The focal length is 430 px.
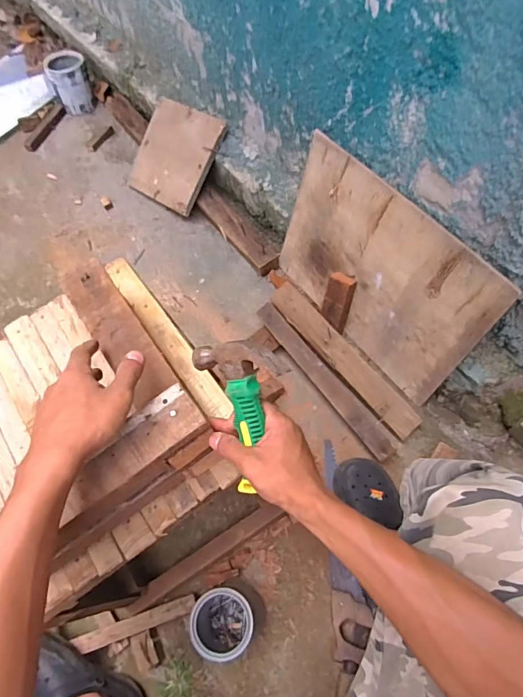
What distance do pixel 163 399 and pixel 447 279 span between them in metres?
0.581

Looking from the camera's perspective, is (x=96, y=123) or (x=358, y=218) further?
(x=96, y=123)

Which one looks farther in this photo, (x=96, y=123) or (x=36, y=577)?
(x=96, y=123)

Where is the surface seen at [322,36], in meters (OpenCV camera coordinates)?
(0.102, -0.499, 0.757)

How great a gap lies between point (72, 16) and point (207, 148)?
785 millimetres

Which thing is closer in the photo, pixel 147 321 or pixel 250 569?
pixel 147 321

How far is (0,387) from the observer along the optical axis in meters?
0.623

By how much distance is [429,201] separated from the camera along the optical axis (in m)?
0.771

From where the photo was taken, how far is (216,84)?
3.801ft

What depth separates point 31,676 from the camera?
288 mm

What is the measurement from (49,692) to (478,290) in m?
0.981

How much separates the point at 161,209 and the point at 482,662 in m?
1.257

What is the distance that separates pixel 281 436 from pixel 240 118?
3.239 ft

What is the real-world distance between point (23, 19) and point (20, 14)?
0.094 ft

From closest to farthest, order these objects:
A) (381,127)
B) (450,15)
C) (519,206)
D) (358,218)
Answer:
(450,15) < (519,206) < (381,127) < (358,218)

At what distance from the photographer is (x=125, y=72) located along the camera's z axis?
1.403 m

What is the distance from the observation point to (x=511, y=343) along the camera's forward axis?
804mm

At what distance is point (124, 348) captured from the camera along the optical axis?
1.639 ft

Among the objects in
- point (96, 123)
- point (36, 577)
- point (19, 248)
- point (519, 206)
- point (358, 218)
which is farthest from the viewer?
point (96, 123)

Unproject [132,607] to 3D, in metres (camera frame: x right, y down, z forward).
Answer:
(-0.243, 0.491, 0.785)

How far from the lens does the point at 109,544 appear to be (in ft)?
1.639

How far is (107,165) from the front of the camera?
1.397m

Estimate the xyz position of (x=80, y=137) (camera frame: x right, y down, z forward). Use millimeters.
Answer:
(-557, -645, 1469)
